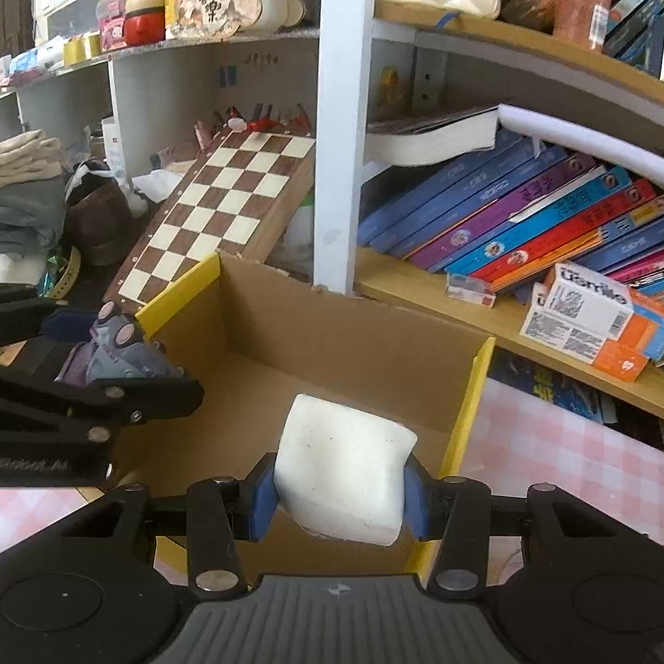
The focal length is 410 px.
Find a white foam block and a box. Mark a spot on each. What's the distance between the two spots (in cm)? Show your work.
White foam block: pixel (339, 473), depth: about 12.8 cm
Box: pixel (588, 300), depth: about 33.0 cm
Difference in the image plane: about 25.6 cm
Depth difference = 33.0 - 12.8 = 20.2 cm
Distance = sqrt(difference in the image plane^2 + depth difference^2) = sqrt(25.6^2 + 20.2^2) = 32.6 cm
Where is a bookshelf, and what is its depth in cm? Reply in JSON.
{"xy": [387, 280], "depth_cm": 44.7}
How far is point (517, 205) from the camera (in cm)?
36.3
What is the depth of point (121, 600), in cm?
4.6
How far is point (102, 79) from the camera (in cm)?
68.4
